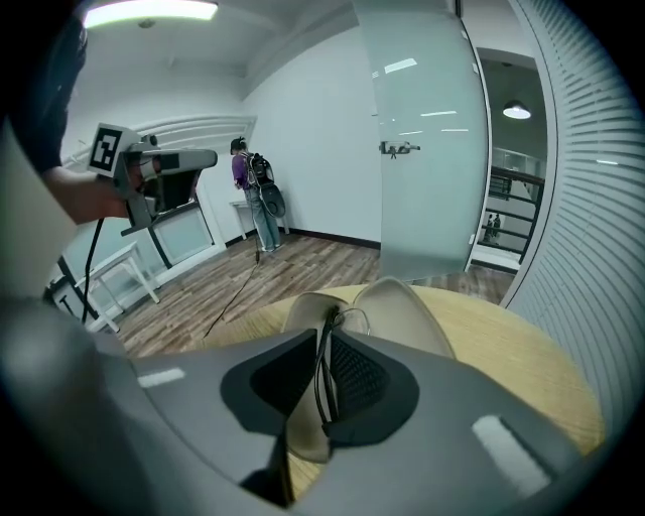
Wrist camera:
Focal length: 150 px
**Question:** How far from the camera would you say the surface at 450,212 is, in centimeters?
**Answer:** Approx. 90.3 cm.

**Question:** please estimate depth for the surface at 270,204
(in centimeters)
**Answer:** Approx. 184.8 cm.

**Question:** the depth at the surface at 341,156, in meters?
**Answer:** Approx. 1.503 m.

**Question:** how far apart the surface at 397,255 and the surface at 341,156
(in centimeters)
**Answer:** Approx. 123.0 cm.

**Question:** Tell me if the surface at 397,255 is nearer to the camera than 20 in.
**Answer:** No.

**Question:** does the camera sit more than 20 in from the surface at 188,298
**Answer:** Yes.

